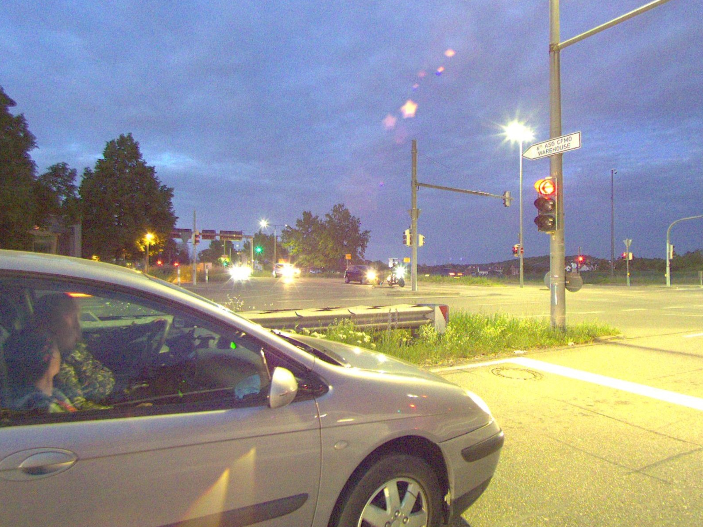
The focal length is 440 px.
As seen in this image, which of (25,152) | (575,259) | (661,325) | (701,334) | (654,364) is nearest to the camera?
(654,364)

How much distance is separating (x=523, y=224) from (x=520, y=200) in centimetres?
172

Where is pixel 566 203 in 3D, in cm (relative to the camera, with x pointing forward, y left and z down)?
(978, -476, -127)

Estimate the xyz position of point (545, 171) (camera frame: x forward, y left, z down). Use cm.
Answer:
(988, -433, -197)

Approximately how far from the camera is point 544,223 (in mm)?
9623

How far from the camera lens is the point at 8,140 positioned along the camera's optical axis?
82.2ft

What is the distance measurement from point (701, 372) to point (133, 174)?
42.6 metres

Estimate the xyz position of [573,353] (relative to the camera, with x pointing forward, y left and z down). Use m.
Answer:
(7.67, -3.85, 1.51)

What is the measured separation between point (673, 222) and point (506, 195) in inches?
743

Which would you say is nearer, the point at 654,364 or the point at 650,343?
the point at 654,364

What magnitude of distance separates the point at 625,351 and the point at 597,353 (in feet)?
2.53

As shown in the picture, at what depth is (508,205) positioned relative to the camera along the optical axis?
28818mm

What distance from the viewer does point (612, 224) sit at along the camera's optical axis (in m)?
50.6

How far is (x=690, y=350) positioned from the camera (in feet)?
27.0

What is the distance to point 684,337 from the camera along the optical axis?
9.79m

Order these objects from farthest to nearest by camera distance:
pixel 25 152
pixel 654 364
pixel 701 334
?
pixel 25 152, pixel 701 334, pixel 654 364

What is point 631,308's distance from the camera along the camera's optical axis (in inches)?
669

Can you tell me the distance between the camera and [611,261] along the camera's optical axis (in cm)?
5036

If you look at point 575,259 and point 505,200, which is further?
point 575,259

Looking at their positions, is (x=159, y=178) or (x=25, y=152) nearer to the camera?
(x=25, y=152)

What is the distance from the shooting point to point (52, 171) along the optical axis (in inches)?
1179

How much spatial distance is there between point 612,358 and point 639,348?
1436 mm

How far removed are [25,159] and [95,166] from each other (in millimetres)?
11601
